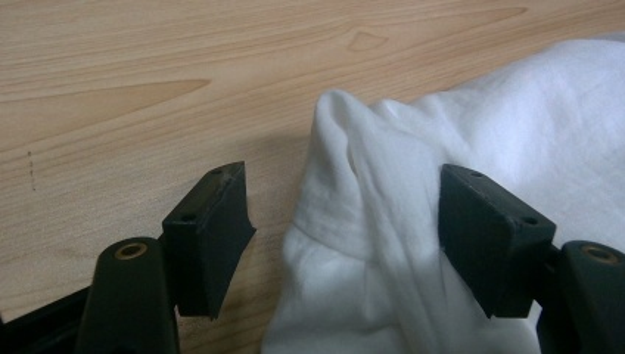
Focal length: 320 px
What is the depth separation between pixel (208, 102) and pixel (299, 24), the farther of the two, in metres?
around 0.023 metres
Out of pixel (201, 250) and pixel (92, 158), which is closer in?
pixel (201, 250)
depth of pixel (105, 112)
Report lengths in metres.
around 0.115 metres
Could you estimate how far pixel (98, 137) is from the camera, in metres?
around 0.111 metres
